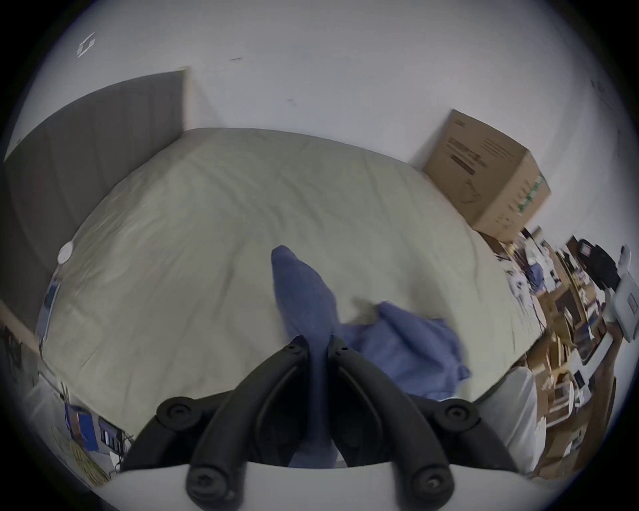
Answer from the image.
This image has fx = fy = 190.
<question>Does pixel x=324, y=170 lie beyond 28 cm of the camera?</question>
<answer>Yes.</answer>
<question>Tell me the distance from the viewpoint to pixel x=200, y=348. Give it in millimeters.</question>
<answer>205</answer>
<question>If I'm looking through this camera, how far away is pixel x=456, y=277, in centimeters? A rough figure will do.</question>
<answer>43</answer>
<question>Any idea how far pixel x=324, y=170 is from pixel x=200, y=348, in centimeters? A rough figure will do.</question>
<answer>62</answer>
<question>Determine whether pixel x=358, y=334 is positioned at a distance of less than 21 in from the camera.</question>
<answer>Yes.</answer>
